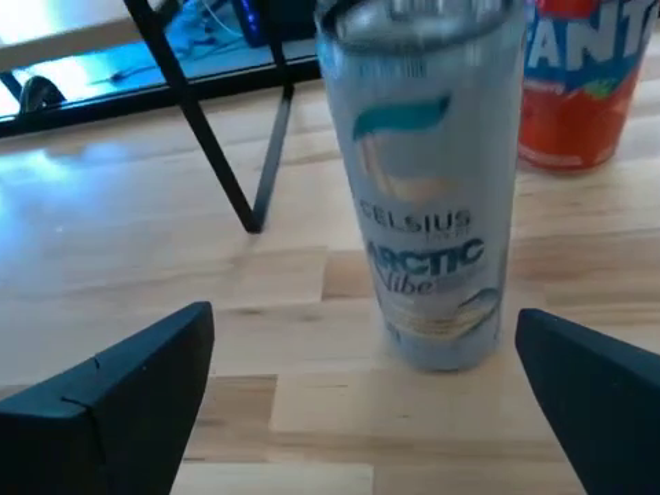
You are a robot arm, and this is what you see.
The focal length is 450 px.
- For this image, determine the depth of the orange Fanta can at column 580, row 76.
A) 371 mm B) 144 mm C) 596 mm D) 231 mm
- D
- For this image, determine the depth of point column 10, row 153.
A) 495 mm B) 912 mm C) 1681 mm D) 3097 mm
- A
- For this image, determine the depth of point column 629, row 178.
A) 169 mm B) 268 mm
- B
- For this image, determine the depth of point column 91, row 366.
A) 48 mm B) 70 mm C) 33 mm
- B
